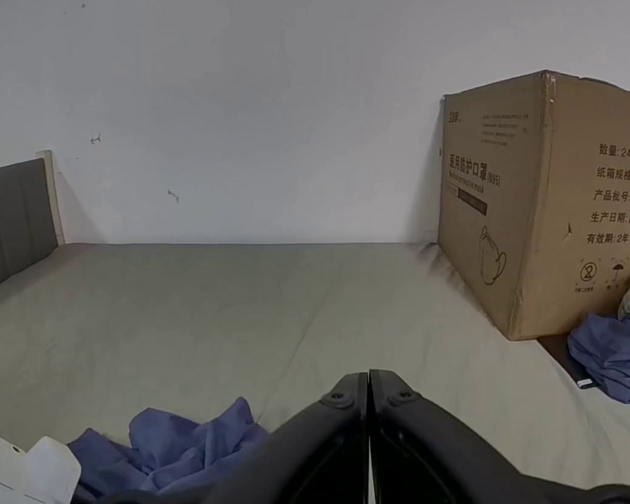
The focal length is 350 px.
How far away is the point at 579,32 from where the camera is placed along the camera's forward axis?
823 mm

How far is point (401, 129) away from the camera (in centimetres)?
103.7

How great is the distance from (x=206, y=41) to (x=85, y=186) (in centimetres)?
72.7

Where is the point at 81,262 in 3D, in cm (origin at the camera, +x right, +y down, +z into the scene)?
(-81.2, 4.8, 104.1)

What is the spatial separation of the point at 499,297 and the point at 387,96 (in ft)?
2.344

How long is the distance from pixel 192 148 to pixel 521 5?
124.0cm

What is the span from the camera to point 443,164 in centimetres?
104.4

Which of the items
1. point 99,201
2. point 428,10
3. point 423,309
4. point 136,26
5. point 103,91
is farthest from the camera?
point 99,201

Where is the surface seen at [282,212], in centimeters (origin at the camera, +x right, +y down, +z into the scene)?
(-11.1, -13.3, 116.1)

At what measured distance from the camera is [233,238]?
3.959 feet

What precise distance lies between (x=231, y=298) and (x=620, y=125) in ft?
2.895

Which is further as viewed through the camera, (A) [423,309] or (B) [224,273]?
(B) [224,273]

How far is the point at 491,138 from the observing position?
2.118 feet

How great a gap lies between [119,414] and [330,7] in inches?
45.74

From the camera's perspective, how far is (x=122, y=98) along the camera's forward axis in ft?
3.485

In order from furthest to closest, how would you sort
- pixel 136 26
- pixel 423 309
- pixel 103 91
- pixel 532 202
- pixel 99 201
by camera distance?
1. pixel 99 201
2. pixel 103 91
3. pixel 136 26
4. pixel 423 309
5. pixel 532 202

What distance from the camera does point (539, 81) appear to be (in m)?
0.427

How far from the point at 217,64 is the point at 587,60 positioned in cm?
133.1

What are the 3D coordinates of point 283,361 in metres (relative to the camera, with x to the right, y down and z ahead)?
(-0.058, 0.186, 0.578)

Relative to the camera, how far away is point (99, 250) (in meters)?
1.150

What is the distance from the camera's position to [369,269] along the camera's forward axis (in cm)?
93.2

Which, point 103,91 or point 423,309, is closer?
point 423,309

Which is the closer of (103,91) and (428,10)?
(428,10)
